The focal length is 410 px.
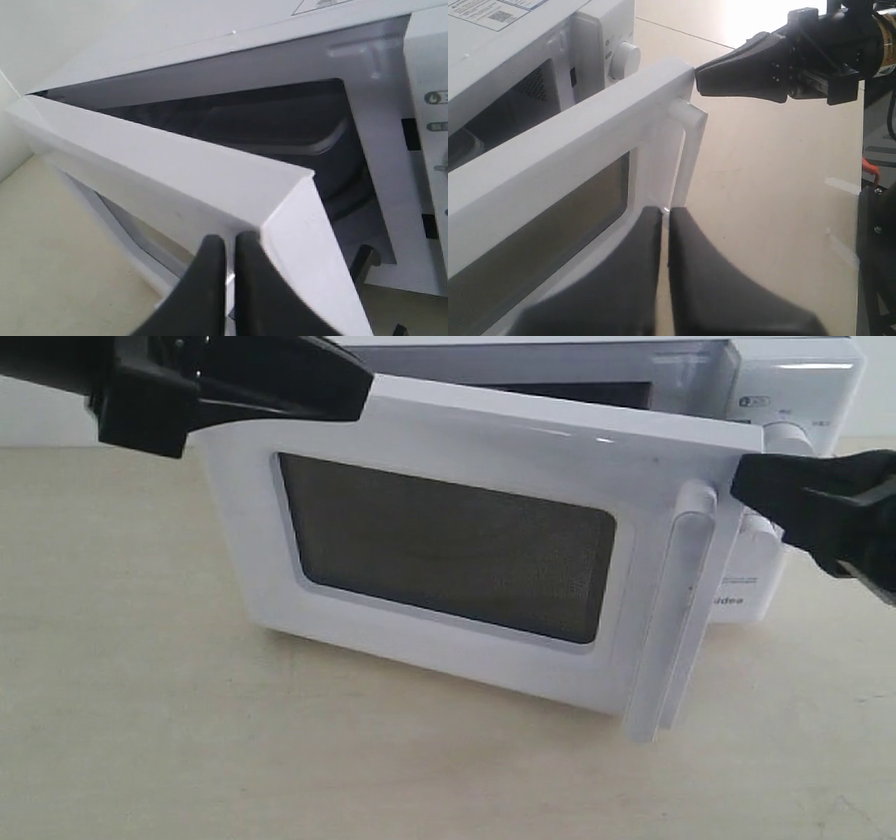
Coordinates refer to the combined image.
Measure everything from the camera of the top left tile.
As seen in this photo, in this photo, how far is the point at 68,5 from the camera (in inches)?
28.82

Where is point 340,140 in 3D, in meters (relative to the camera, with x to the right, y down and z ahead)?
(0.118, -0.028, 0.406)

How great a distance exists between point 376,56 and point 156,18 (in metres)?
0.295

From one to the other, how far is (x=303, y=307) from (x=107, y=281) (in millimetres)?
512

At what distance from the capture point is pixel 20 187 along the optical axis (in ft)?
3.057

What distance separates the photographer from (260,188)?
13.3 centimetres

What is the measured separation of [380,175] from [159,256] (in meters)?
0.278

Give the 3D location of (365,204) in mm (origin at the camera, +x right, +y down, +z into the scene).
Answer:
(135, 35, 390)

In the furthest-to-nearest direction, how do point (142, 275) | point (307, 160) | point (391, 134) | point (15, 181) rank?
1. point (15, 181)
2. point (142, 275)
3. point (307, 160)
4. point (391, 134)

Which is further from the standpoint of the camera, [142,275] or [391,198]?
[142,275]

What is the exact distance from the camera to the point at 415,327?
341mm

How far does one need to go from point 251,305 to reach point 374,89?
17.4cm

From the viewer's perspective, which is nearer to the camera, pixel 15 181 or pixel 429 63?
pixel 429 63

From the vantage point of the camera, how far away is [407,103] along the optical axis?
0.214 meters

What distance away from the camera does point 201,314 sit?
76mm

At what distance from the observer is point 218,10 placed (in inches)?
13.81

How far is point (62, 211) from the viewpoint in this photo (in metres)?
0.756
